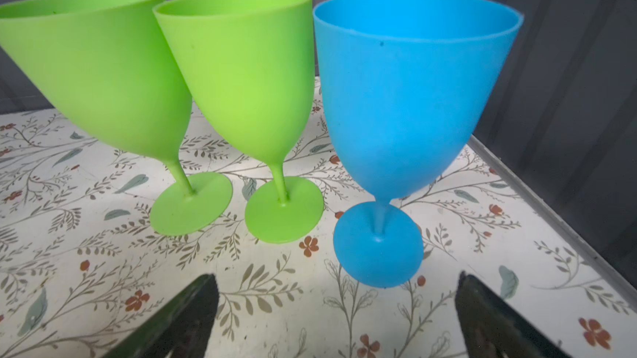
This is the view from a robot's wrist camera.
### distance left right from fingers to the stem at pixel (278, 174)? Answer in a sentence.
The left/right gap between the gripper fingers and the stem at pixel (278, 174) measures 5.3 cm to the left.

### How far is the stem at pixel (278, 174) beyond where the jaws currently end, along the gripper axis? Answer in a sentence.
Counting only the direction the gripper points, the stem at pixel (278, 174) is ahead of the jaw tips by 11.2 cm.

